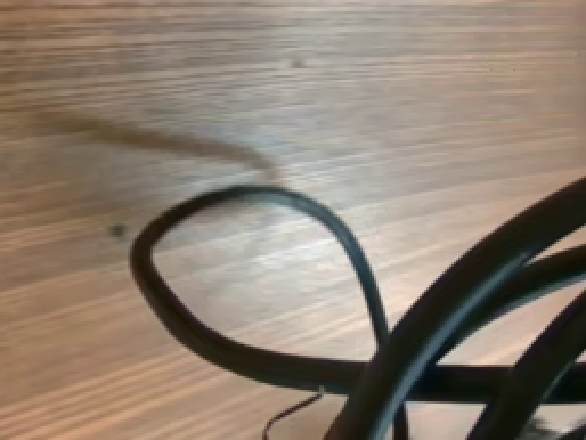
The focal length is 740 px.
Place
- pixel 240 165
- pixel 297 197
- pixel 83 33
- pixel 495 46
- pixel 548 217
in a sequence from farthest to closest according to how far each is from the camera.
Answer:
pixel 495 46 > pixel 297 197 > pixel 240 165 > pixel 83 33 > pixel 548 217

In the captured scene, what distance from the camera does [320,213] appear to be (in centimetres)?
28.9

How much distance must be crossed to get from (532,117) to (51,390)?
0.243m

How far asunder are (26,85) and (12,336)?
0.269 ft

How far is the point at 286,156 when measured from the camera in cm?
26.3

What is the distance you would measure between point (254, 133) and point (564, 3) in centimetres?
16.1

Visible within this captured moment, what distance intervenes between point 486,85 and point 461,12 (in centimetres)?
4.4

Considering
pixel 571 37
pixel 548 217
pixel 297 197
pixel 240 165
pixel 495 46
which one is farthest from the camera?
pixel 571 37

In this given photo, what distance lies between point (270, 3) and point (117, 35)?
0.050 meters

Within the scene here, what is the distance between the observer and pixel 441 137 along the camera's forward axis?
0.314 m

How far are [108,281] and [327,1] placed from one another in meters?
0.115

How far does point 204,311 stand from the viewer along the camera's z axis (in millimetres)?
278

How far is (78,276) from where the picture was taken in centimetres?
23.4

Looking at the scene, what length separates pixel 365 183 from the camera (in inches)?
11.74

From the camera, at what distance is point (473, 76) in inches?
12.01

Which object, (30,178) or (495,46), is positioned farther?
(495,46)

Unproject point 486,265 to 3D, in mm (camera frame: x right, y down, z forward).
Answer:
(25, 6, 94)

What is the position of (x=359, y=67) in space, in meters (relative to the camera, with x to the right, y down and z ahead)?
(0.024, -0.054, 0.263)

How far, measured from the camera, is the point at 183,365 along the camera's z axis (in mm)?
287

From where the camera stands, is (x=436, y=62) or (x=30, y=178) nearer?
(x=30, y=178)

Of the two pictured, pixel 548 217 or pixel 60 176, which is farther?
pixel 60 176

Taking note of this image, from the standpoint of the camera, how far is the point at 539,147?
14.47 inches

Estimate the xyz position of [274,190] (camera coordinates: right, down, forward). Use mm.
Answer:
(-6, -10, 267)
